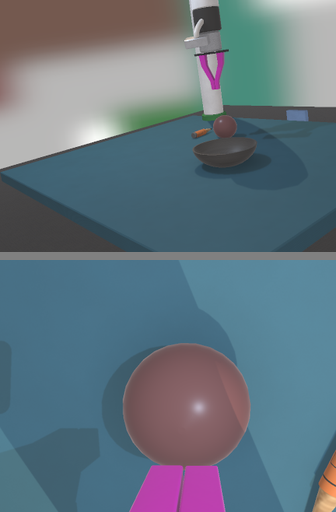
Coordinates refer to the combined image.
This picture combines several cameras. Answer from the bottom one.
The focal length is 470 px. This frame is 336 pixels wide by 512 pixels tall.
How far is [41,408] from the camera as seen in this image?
292 mm

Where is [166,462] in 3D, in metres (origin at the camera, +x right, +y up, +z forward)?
(-0.001, -0.037, 0.229)

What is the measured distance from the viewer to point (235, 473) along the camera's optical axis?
29.1 centimetres

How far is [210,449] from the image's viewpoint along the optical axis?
220 mm

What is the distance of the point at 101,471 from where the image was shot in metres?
0.30

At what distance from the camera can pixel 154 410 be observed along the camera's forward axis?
21.6cm

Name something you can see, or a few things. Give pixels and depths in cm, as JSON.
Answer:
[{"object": "ball", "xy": [186, 406], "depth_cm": 21.2}]

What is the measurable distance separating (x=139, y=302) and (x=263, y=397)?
9.1 cm

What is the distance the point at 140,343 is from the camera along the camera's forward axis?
0.27 metres

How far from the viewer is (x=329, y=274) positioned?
0.818 ft

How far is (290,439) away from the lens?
0.28m

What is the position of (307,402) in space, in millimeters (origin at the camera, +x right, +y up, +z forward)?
(83, -10, 272)

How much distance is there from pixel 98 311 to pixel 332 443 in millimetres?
160

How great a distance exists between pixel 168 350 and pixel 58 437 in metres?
0.11
